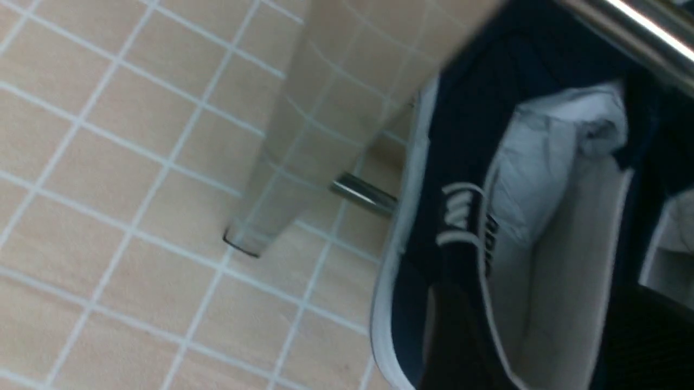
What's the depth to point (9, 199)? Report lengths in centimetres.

24.3 cm

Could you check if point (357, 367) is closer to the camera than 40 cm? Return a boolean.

True

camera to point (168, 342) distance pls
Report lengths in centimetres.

25.0 cm

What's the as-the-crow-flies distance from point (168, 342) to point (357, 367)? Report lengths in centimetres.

10.3 cm

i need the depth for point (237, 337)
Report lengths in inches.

10.3 in

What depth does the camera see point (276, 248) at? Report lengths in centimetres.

28.0 cm

